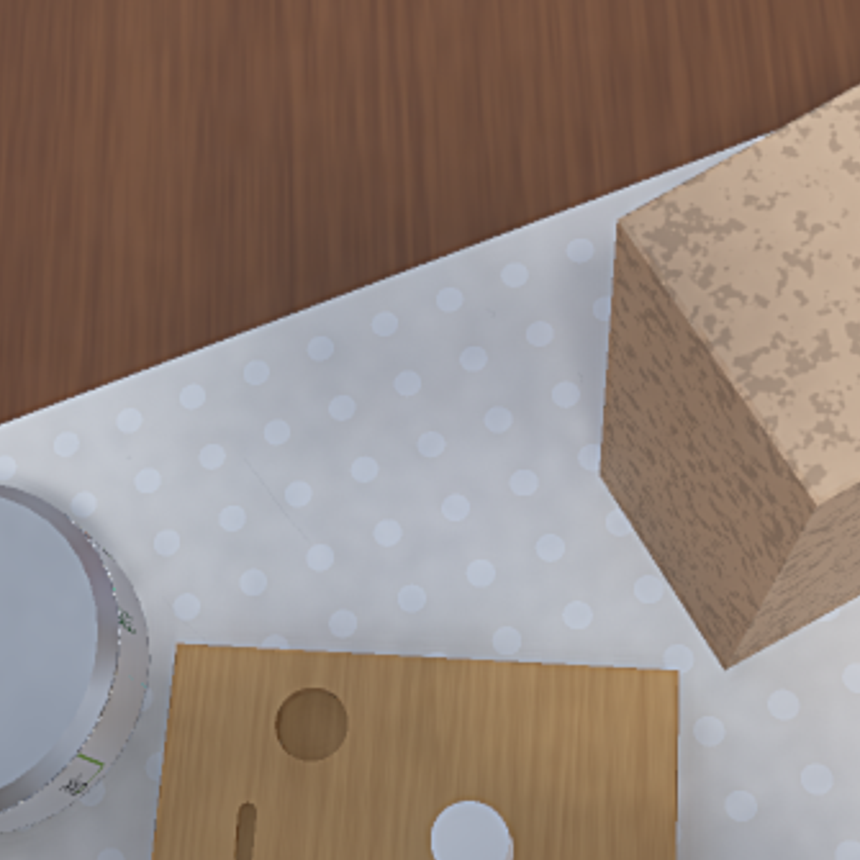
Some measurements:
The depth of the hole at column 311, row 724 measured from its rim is 0.6 cm.
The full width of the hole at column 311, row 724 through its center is 1.8 cm.
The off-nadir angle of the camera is 21 degrees.
